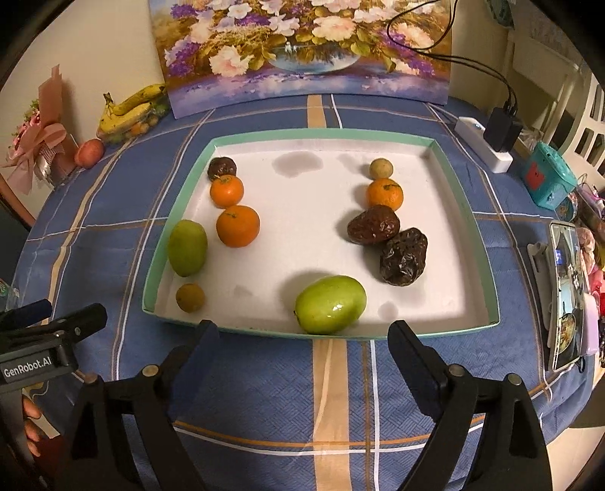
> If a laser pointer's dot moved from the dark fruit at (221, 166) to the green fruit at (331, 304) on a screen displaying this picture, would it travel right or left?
Right
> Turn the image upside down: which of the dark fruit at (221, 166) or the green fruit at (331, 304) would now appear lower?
The dark fruit
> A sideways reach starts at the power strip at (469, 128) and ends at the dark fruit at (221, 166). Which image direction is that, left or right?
Left
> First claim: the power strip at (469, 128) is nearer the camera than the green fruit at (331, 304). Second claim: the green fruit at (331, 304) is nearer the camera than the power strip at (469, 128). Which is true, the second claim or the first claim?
The second claim
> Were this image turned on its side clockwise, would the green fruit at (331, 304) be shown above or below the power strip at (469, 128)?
Above
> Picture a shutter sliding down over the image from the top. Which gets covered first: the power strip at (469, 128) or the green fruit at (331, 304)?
The power strip
